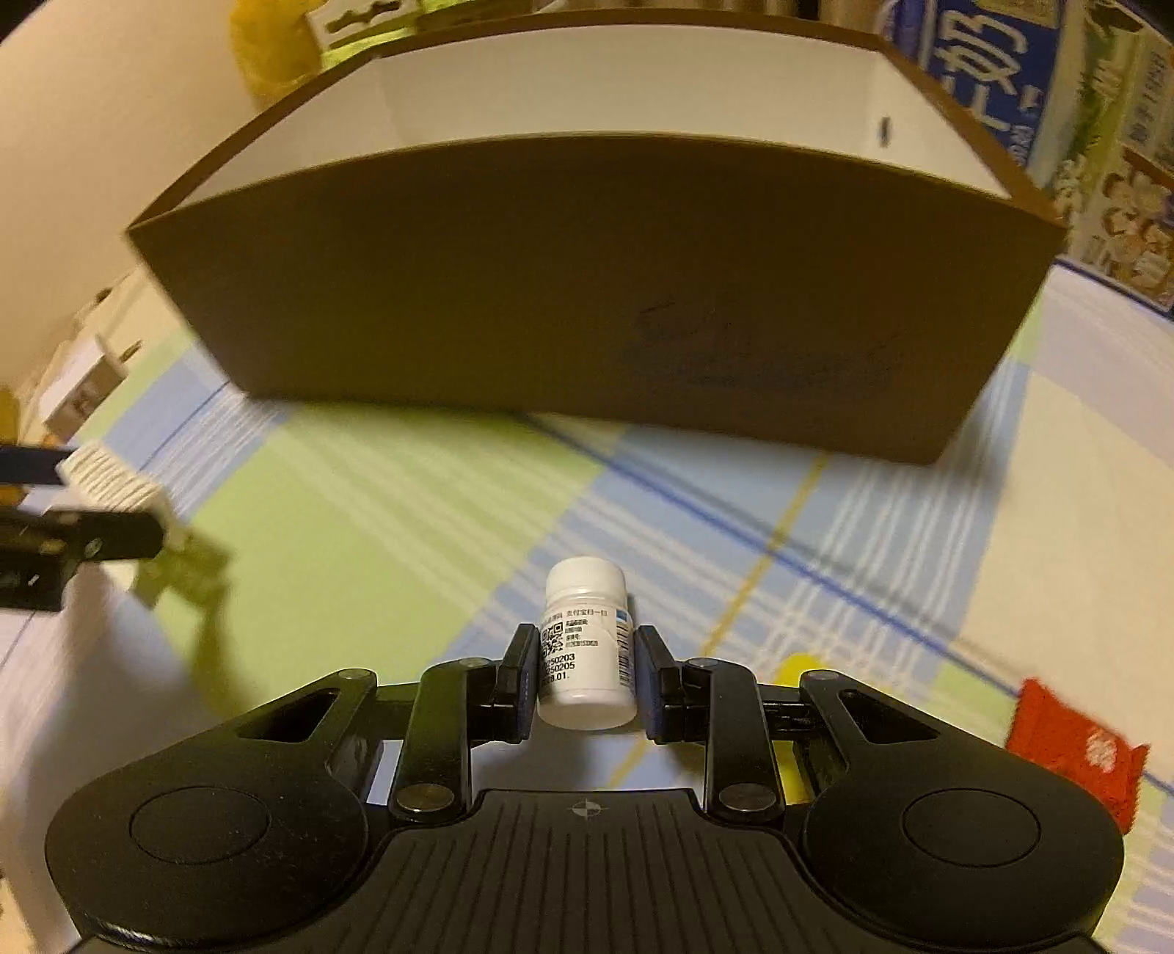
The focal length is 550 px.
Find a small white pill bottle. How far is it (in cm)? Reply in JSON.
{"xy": [588, 639], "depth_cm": 12.7}
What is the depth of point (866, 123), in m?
0.25
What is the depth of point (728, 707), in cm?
8.0
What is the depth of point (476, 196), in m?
0.13
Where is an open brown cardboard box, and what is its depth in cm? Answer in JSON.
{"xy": [588, 294], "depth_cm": 15.5}
